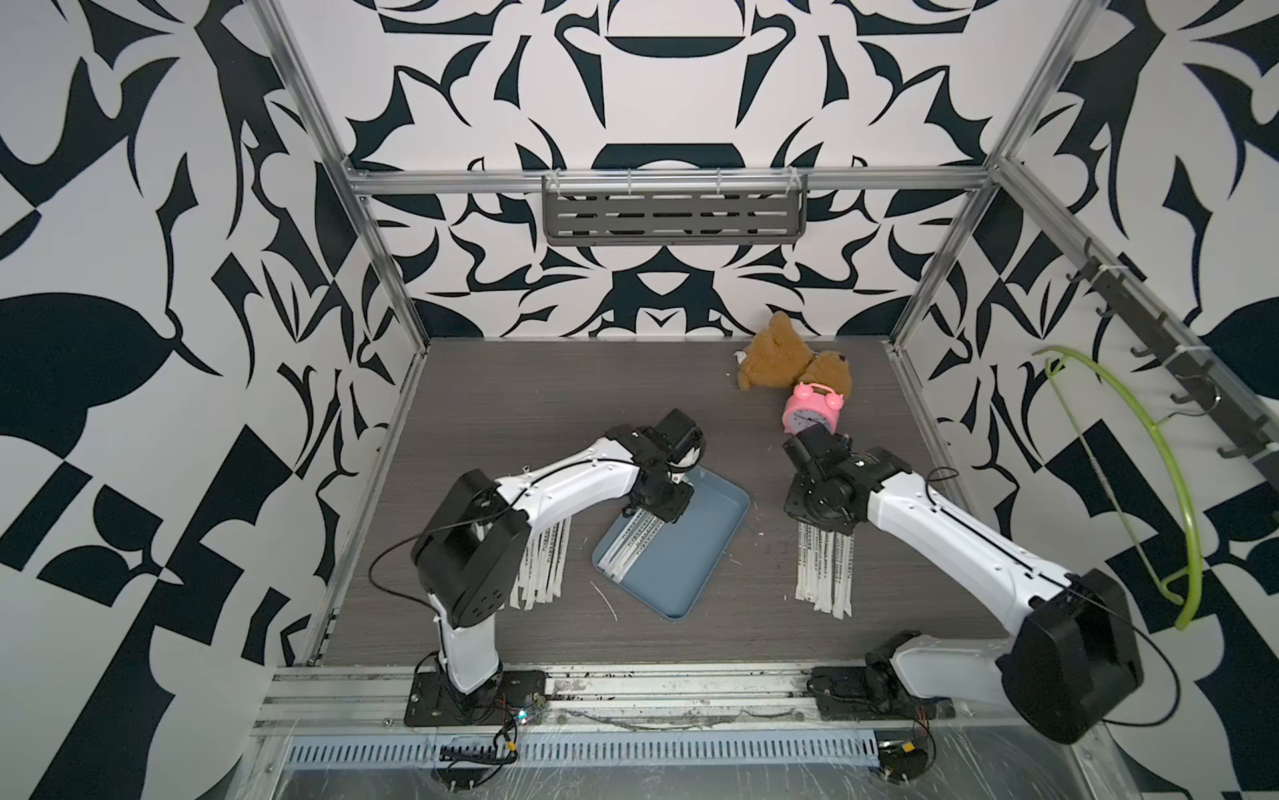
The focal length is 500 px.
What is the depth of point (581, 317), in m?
1.235
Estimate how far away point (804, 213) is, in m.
0.923
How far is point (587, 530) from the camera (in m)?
0.914
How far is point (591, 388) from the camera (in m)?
1.128
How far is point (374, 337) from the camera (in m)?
1.074
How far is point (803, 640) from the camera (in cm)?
81.9
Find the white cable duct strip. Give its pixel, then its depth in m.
(520, 751), 0.719 m
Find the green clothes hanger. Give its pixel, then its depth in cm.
(1046, 355), 81.6 cm
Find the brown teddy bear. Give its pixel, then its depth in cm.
(779, 356), 107.6 cm
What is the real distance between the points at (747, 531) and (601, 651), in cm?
32.9
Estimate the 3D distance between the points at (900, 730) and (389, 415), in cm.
112.9
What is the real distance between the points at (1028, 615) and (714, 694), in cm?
49.5
